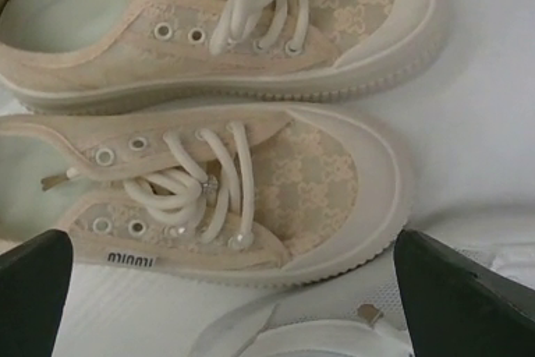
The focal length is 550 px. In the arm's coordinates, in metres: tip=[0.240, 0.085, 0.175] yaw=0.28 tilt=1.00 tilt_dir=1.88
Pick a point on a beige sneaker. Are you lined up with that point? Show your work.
Beige sneaker: at (270, 194)
Going straight down, the gripper lands at: (243, 243)
Error right in the image ≈ 0.013 m
Error up in the image ≈ 0.023 m
Image right, in the arm's axes = (cos(yaw), sin(yaw)) = (cos(0.28), sin(0.28)) = (0.961, 0.276)
Image up, in the arm's axes = (-sin(yaw), cos(yaw)) = (-0.276, 0.961)
Move = error right × image right + error up × image up = 0.013 × (0.961, 0.276) + 0.023 × (-0.276, 0.961) = (0.006, 0.026) m
New position = tip + move = (0.240, 0.085) + (0.006, 0.026) = (0.246, 0.111) m
Length of the move = √(0.006² + 0.026²) = 0.027 m
Lined up (within 0.02 m)? 0.027 ≥ 0.02, so no
